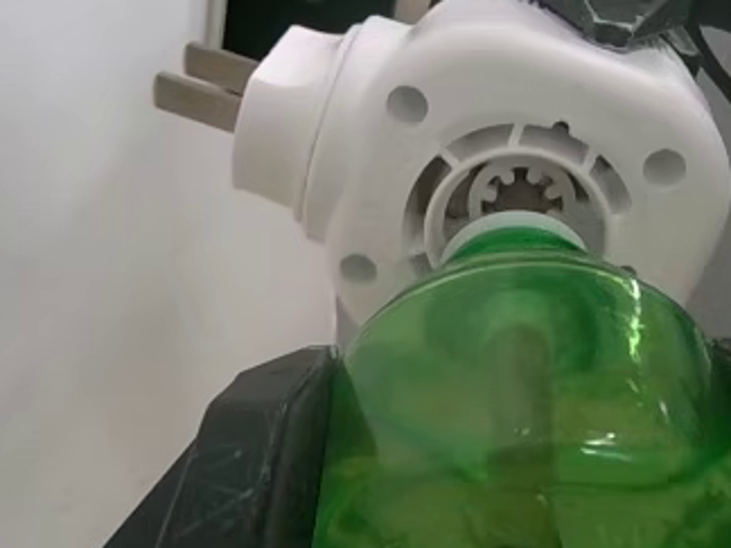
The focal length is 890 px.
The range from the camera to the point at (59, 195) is 315 millimetres.
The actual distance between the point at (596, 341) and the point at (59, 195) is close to 263 millimetres.
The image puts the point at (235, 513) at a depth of 66 millimetres.
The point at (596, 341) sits 86 millimetres from the camera.
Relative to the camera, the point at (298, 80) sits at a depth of 153 millimetres.
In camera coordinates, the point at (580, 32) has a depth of 131 millimetres.
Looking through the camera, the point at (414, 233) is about 140 millimetres away.
